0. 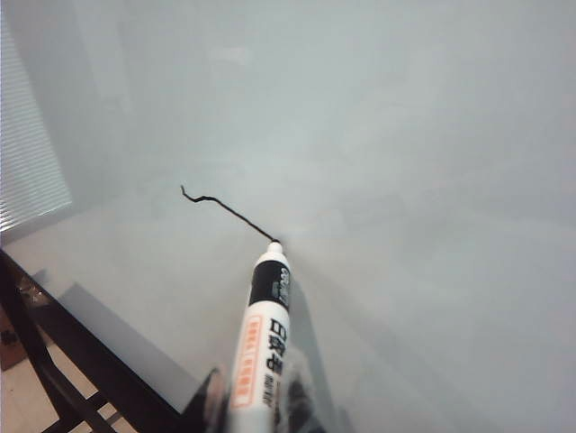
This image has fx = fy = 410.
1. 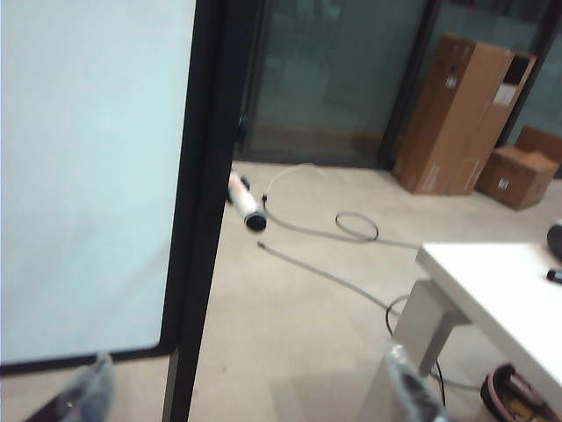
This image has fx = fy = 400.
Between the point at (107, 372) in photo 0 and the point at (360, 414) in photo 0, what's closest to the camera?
the point at (360, 414) in photo 0
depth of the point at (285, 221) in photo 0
17.7cm
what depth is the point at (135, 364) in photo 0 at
43.7cm
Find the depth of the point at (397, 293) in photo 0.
15.2cm
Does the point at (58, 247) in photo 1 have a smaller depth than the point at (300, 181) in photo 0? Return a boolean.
false
